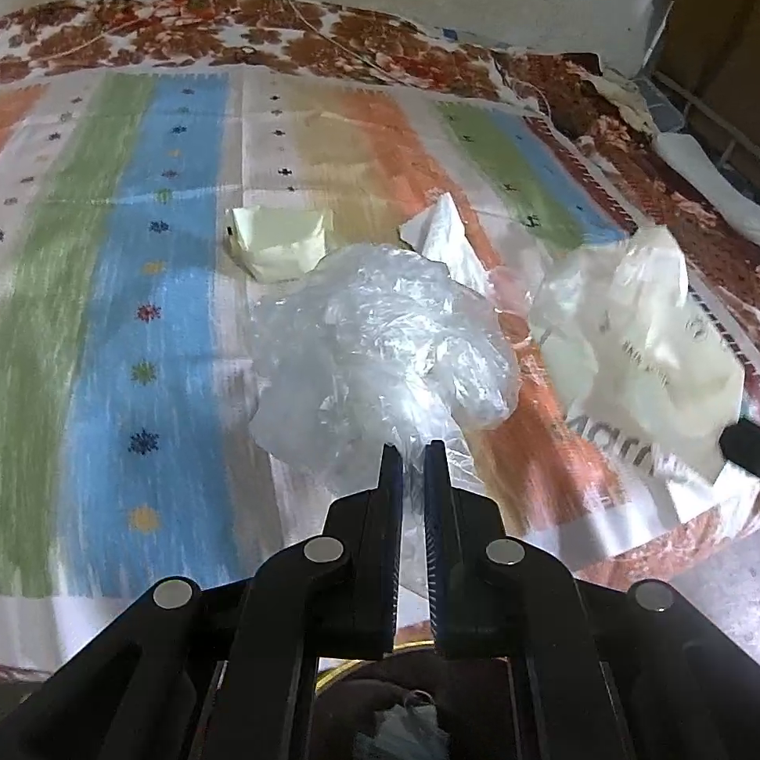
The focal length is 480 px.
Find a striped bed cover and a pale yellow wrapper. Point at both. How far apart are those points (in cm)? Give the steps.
Striped bed cover: pixel (37, 327), depth ~ 31.1 cm
Pale yellow wrapper: pixel (275, 240), depth ~ 39.5 cm
Gap across the image ~ 20.8 cm
Depth gap = 39.5 - 31.1 = 8.4 cm
Straight-line distance = sqrt(gap across the image**2 + depth gap**2) = sqrt(20.8**2 + 8.4**2) = 22.4 cm
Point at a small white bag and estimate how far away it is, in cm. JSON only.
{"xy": [444, 237], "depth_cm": 49.2}
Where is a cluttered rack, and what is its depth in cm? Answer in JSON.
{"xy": [740, 155], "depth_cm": 96.1}
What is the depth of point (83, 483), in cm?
25.2
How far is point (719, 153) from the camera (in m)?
1.028
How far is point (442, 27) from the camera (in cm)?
106.4
